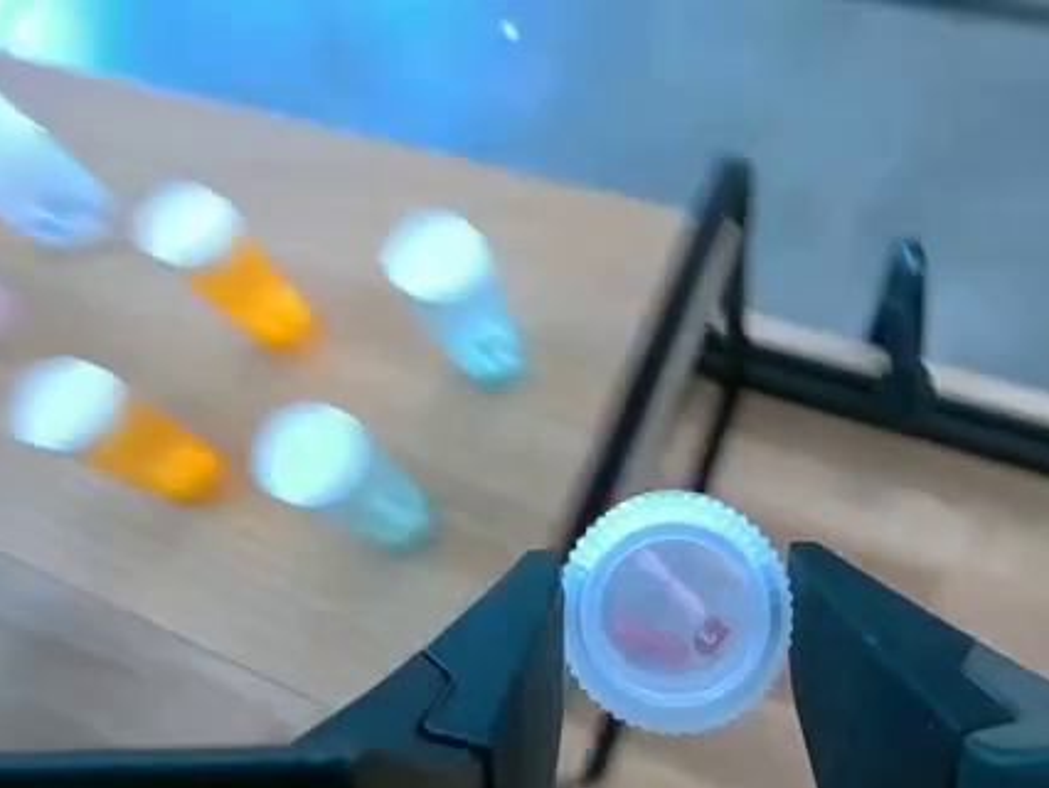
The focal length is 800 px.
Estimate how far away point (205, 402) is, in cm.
27.6
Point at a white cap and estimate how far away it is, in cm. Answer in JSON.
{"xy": [309, 444], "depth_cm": 19.8}
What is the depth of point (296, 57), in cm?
138.7
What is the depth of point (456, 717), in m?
0.062
